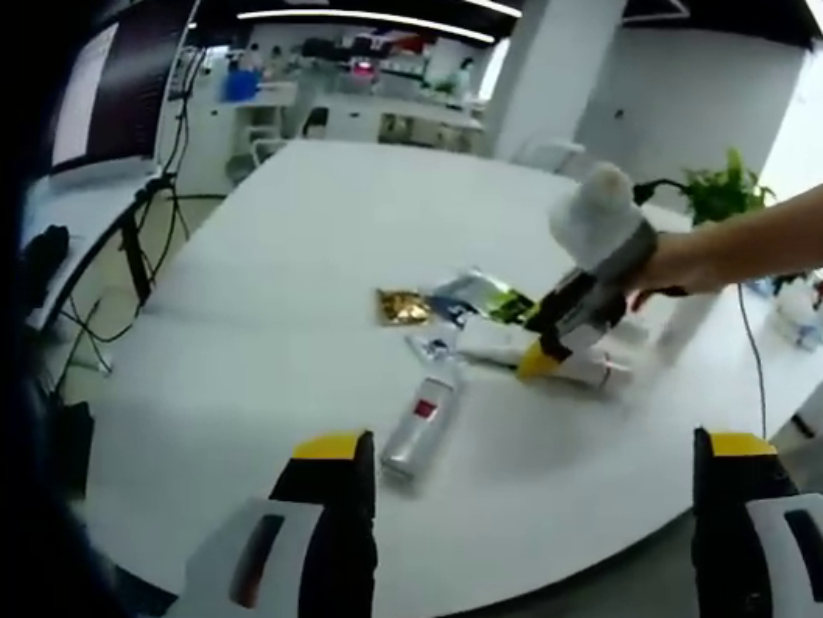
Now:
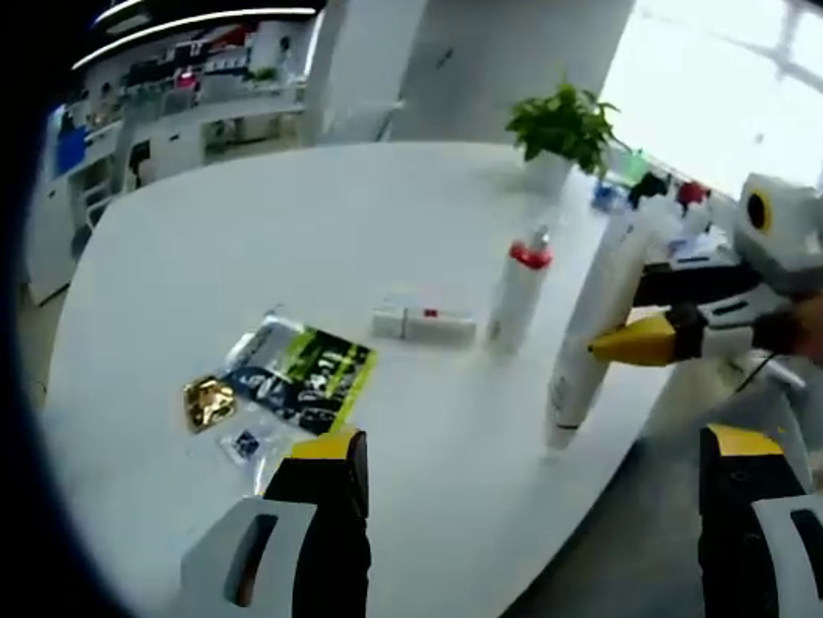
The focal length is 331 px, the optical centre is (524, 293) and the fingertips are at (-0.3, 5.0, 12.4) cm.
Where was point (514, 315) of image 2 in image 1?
[681, 333]
